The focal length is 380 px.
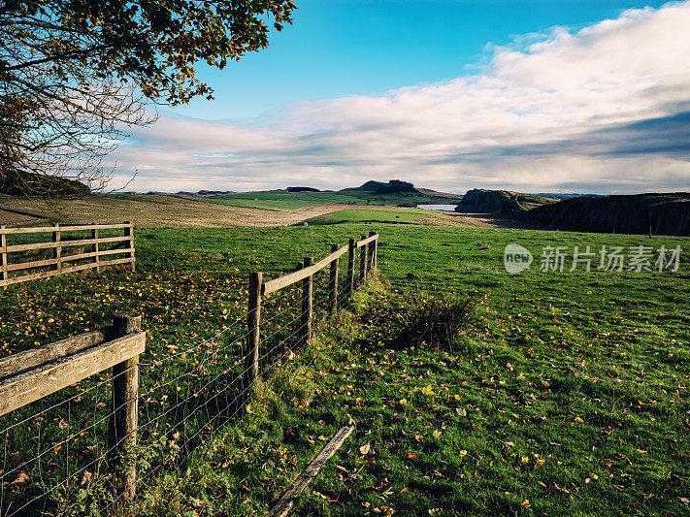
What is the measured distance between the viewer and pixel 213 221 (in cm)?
5839

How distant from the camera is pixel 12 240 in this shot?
79.1ft

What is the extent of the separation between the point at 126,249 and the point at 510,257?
20.7m

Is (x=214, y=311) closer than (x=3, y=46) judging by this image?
No

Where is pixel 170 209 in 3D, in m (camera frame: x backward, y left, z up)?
(-75.54, 35.87, 10.12)

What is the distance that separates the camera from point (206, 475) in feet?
13.2

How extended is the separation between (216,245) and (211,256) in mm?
4031

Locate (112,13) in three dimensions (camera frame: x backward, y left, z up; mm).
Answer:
(-7059, 4493, 4727)

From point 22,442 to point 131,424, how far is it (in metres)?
2.62

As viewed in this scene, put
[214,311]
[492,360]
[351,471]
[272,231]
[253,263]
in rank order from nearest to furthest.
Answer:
[351,471], [492,360], [214,311], [253,263], [272,231]

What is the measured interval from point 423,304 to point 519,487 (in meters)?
5.13

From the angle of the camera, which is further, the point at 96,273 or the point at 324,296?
the point at 96,273

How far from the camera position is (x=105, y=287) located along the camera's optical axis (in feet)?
40.4

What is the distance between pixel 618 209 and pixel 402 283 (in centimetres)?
8057

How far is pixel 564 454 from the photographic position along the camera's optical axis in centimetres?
532

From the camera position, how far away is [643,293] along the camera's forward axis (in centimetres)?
1569

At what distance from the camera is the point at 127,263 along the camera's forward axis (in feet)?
51.7

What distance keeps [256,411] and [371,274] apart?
32.0ft

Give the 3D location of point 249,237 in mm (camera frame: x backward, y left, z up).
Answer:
(-28101, 7222, 1605)

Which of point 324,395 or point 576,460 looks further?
point 324,395

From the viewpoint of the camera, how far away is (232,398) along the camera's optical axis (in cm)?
570

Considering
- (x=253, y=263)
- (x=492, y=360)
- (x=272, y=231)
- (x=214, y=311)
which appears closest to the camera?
(x=492, y=360)

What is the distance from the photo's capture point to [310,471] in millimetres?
4447
